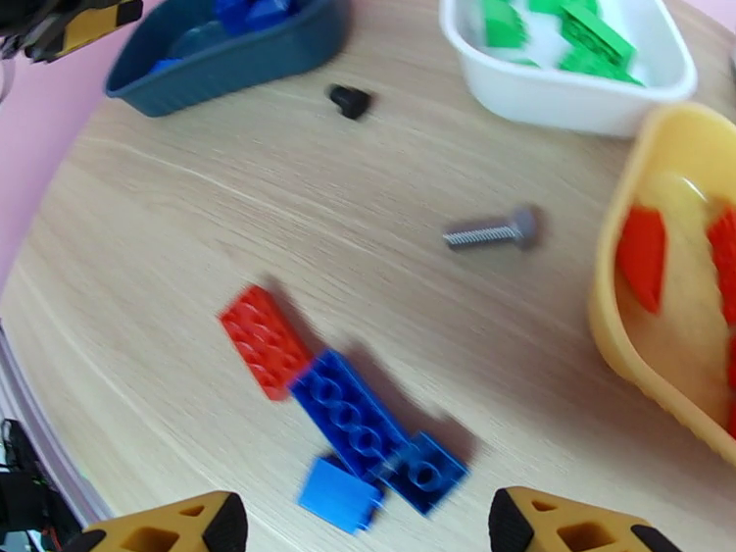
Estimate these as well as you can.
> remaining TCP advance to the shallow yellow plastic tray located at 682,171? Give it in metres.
0.145
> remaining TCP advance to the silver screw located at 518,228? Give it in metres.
0.138
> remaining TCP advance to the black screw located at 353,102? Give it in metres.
0.228
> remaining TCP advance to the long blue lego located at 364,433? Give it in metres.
0.093
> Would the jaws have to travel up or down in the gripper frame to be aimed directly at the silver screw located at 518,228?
up
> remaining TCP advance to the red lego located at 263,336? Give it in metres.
0.138
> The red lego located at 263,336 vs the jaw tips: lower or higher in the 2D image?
higher
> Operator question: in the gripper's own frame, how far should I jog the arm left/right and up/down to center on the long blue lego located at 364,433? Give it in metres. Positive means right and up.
[-0.001, -0.064]
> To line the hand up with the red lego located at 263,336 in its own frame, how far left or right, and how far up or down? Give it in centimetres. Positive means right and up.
[-5.7, -3.4]
